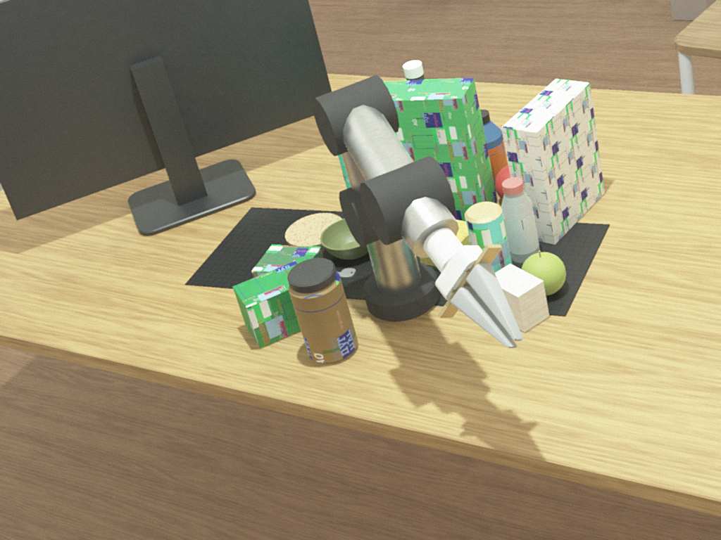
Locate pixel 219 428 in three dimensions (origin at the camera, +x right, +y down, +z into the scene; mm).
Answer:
(-310, 349, 2770)

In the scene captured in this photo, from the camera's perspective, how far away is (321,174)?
2.264 meters

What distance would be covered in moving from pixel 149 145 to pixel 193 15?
0.245 meters

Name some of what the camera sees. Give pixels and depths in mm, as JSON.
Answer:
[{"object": "key", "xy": [347, 273], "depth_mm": 1966}, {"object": "block", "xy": [524, 296], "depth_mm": 1720}]

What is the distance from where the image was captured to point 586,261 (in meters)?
1.853

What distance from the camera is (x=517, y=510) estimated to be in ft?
7.762

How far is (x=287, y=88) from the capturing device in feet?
7.378

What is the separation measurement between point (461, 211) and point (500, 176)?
84 millimetres

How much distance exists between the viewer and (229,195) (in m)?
2.253

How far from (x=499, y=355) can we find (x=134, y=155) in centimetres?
83.4

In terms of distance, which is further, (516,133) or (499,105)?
(499,105)

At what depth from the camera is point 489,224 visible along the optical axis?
1.761 metres

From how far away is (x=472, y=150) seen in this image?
6.337 ft

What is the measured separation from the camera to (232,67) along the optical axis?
219.8cm

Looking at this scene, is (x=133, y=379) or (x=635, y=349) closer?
(x=635, y=349)

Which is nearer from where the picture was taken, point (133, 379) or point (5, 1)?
point (5, 1)

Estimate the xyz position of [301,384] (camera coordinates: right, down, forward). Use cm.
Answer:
(-8.2, 16.1, 176.2)

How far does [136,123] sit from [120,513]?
87.4 centimetres
